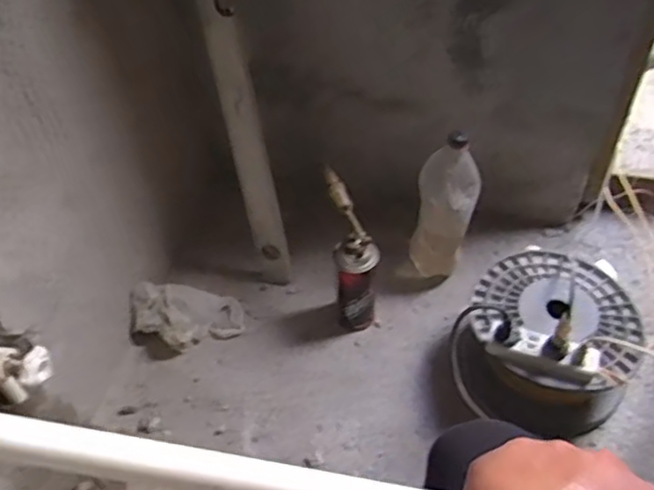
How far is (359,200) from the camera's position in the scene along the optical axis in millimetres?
1260

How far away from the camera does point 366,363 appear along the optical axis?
3.518ft

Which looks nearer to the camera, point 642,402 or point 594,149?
point 642,402

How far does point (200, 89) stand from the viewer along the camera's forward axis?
1.172 meters

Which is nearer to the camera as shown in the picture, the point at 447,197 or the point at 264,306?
the point at 447,197

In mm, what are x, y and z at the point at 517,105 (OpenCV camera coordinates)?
(327, -239, 1102)

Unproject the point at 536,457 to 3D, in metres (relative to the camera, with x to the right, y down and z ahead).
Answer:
(0.097, 0.098, 0.300)

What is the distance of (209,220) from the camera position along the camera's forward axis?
127.1 centimetres

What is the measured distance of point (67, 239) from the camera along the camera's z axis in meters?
0.887

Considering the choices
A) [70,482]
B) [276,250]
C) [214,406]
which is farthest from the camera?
[276,250]

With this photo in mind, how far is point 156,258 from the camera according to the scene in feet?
3.782

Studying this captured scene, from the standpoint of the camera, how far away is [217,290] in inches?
47.29

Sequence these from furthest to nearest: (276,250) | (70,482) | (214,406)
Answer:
(276,250) → (214,406) → (70,482)

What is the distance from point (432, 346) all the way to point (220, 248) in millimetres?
463

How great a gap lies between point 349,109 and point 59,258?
0.594 metres

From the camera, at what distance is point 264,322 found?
1.148 metres

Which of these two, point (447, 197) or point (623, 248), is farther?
point (623, 248)

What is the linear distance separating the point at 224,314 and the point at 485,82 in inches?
23.71

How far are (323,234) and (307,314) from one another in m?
0.158

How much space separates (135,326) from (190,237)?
0.240m

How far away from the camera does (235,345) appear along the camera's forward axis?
1.113 m

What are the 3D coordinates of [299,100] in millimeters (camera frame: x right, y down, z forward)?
(-53, -277, 1236)

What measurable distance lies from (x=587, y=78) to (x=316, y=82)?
48.1cm
